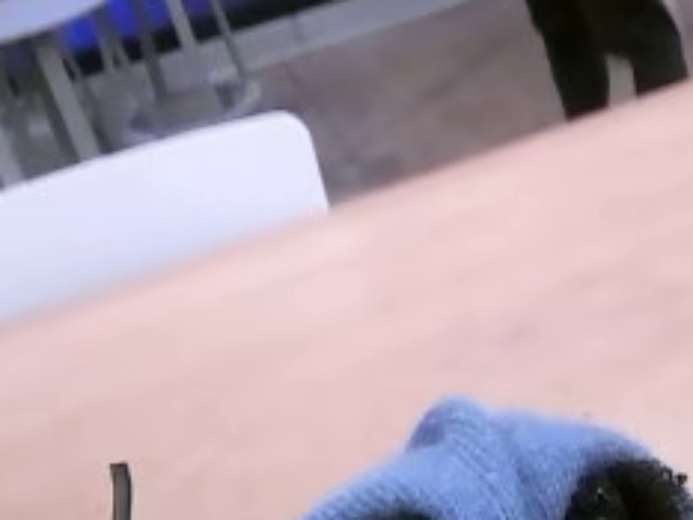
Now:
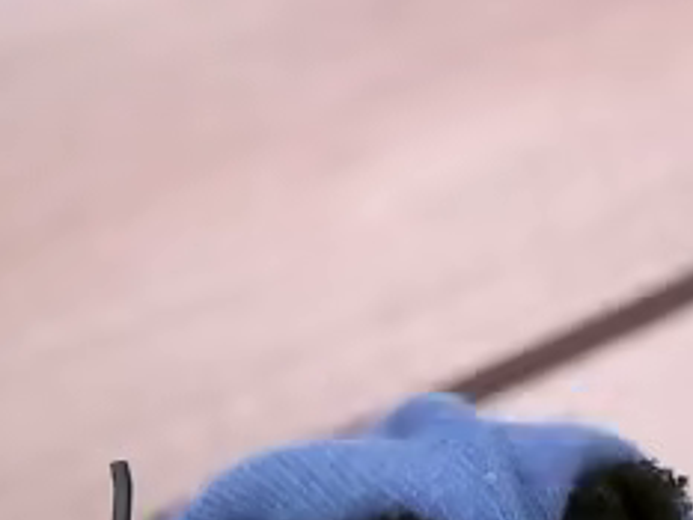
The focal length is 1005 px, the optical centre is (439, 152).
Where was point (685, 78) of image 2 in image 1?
out of view
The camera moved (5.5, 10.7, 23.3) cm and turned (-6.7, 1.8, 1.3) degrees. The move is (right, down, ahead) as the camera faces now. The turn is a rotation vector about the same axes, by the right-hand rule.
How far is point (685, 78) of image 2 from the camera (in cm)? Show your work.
In image 1: out of view, so can't triangulate
Estimated depth ≈ 35.8 cm
